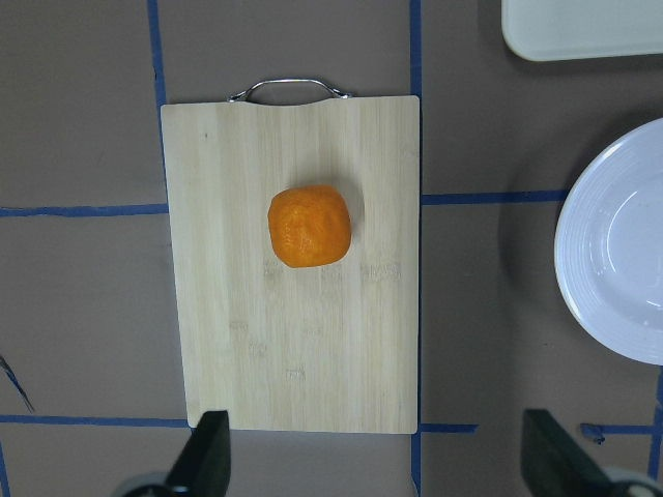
What's farther from the viewpoint: pixel (470, 36) or pixel (162, 399)? pixel (162, 399)
For this image, determine the depth of pixel (552, 376). 0.481 m
How far from the camera would you say pixel (376, 454) is? 0.513 m
What's the distance to pixel (272, 195) from the camera position? 0.457 m
Can you estimate how far pixel (277, 376) is from pixel (272, 195)? 0.186 m
Pixel (277, 376) is how far from the camera? 0.493 m
Kindly provide the distance between pixel (552, 376) and pixel (406, 213). 0.223 m
